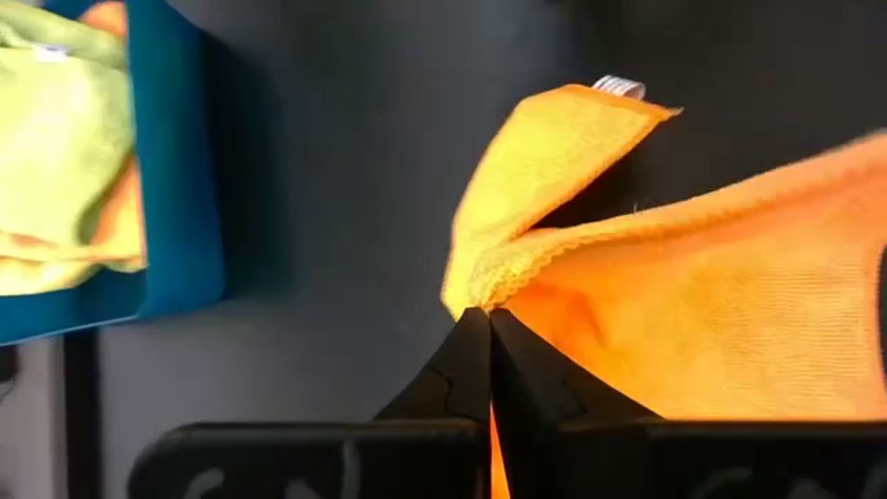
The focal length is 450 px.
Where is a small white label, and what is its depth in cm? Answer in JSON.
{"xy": [620, 88], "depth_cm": 23.7}
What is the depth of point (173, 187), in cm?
31.3
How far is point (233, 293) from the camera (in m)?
0.337
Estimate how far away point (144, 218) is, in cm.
28.6
